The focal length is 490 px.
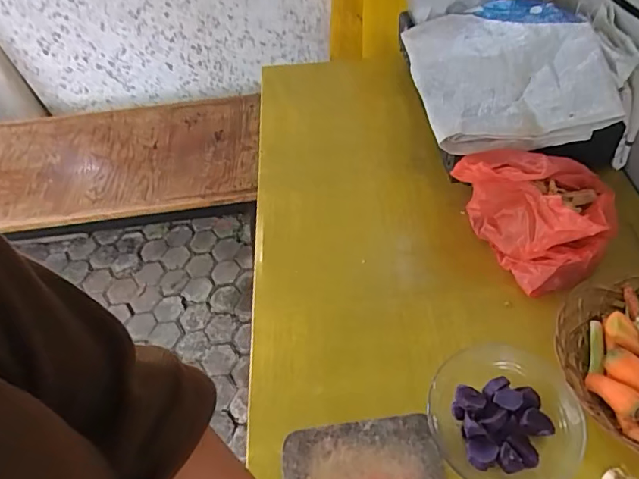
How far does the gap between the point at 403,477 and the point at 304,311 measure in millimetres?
242

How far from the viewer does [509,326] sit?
60.4cm

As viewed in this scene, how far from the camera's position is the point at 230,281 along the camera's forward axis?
5.461 feet

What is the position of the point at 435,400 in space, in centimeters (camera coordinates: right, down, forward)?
(12.9, 17.8, 54.1)

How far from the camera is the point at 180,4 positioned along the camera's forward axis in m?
1.321

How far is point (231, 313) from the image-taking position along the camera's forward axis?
1595 mm

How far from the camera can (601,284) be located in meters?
0.598

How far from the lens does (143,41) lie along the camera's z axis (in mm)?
1401

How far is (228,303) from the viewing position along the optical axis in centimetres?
162.0

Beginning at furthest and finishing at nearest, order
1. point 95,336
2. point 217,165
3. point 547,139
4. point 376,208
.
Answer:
point 217,165 → point 376,208 → point 547,139 → point 95,336

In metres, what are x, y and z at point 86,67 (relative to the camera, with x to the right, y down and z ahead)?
(-0.659, -0.494, 1.474)

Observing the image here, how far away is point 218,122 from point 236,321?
613 mm

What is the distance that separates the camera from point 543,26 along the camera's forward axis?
2.337 feet

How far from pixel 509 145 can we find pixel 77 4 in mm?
1193

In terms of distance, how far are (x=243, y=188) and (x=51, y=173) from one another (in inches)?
20.68

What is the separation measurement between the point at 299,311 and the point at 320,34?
0.958 m

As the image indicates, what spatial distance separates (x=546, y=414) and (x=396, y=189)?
40.8 cm

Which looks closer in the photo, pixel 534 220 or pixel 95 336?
pixel 95 336

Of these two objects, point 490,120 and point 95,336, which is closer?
point 95,336

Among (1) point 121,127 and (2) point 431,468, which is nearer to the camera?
(2) point 431,468

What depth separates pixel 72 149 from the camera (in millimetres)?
1393

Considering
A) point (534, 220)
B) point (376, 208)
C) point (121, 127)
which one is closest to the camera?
point (534, 220)

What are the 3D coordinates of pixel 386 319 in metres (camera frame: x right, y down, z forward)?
(0.089, 0.105, 0.647)
